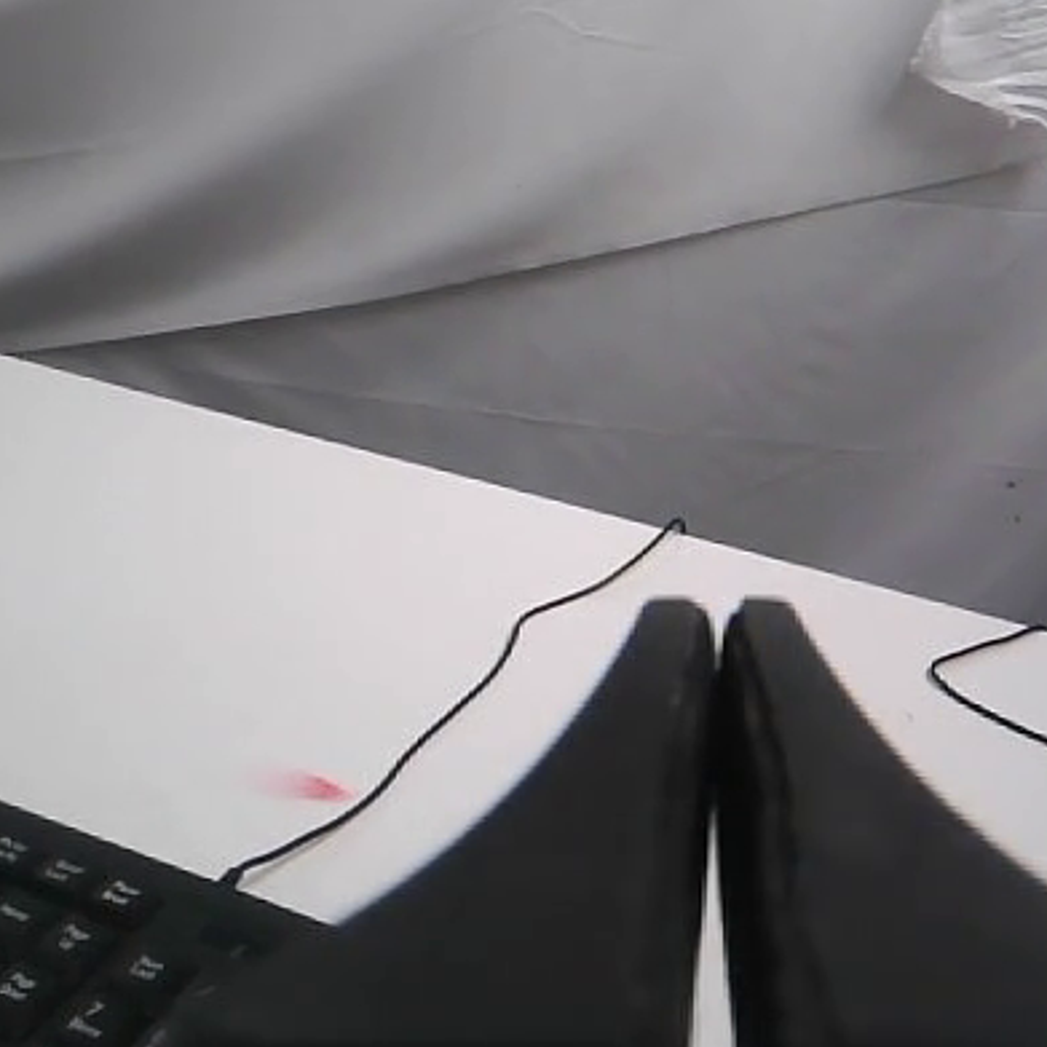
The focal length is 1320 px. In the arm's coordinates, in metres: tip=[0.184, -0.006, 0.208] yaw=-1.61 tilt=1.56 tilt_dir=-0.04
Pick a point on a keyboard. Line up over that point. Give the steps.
Keyboard: at (6, 927)
Spot straight below the gripper: below the image
Offset right in the image ≈ -0.147 m
Offset up in the image ≈ 0.181 m
Image right, in the arm's axes = (cos(yaw), sin(yaw)) = (cos(-1.61), sin(-1.61)) = (-0.039, -0.999)
Image up, in the arm's axes = (-sin(yaw), cos(yaw)) = (0.999, -0.039)
Move = offset right × image right + offset up × image up = -0.147 × (-0.039, -0.999) + 0.181 × (0.999, -0.039) = (0.187, 0.140) m
Goal = tip + move = (0.184, -0.006) + (0.187, 0.140) = (0.371, 0.134) m
Length of the move = √(0.187² + 0.140²) = 0.234 m
Lined up to begin with (within 0.02 m)? 0.234 ≥ 0.02, so no
